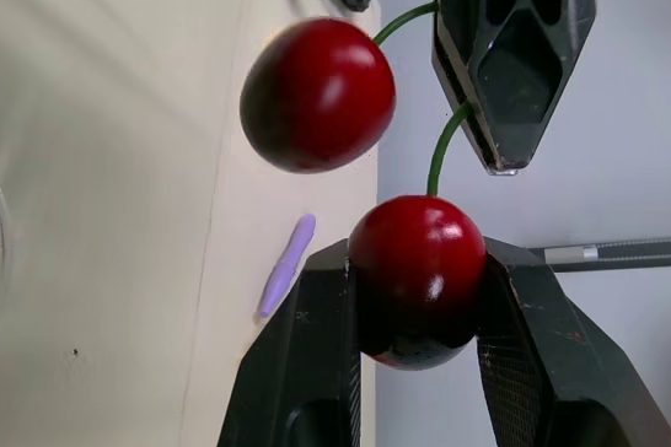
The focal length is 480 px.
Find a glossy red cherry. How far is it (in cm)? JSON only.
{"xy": [317, 100], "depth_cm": 8.8}
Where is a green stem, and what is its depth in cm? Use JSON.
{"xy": [455, 124], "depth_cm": 9.9}
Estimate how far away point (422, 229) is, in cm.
8.1
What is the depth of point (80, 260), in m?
0.234
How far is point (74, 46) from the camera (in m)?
0.244
